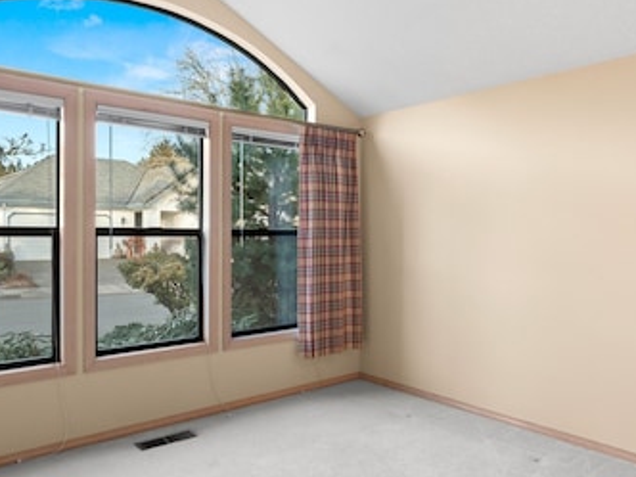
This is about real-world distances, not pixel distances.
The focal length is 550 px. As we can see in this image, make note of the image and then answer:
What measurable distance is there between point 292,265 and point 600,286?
224 cm

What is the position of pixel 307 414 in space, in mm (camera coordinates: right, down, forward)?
(-64, 1208, 3788)

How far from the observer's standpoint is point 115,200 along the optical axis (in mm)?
3507

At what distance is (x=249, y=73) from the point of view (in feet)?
13.6

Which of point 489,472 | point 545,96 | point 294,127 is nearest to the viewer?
point 489,472

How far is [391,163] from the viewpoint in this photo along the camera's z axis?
14.5 feet

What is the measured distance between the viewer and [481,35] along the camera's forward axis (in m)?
3.24

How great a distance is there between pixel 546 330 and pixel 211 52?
295 centimetres

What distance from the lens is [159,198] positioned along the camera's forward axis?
3.72 meters

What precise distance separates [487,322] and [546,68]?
5.52 feet

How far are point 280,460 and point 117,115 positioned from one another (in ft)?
7.43

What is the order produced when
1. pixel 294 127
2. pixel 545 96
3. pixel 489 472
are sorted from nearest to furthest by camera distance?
1. pixel 489 472
2. pixel 545 96
3. pixel 294 127

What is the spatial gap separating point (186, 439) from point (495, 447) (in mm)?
1823

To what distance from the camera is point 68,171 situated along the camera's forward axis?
3277 millimetres

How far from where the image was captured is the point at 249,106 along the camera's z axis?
13.5 feet

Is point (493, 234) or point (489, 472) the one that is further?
point (493, 234)

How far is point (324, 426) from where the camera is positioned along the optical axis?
356cm

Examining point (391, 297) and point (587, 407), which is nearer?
point (587, 407)

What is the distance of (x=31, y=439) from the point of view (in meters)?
3.13

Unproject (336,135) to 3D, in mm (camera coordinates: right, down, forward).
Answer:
(155, -824, 4421)

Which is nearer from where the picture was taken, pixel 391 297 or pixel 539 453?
pixel 539 453

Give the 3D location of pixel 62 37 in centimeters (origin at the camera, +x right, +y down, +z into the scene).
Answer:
(-182, -144, 406)

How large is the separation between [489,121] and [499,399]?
1.87 metres
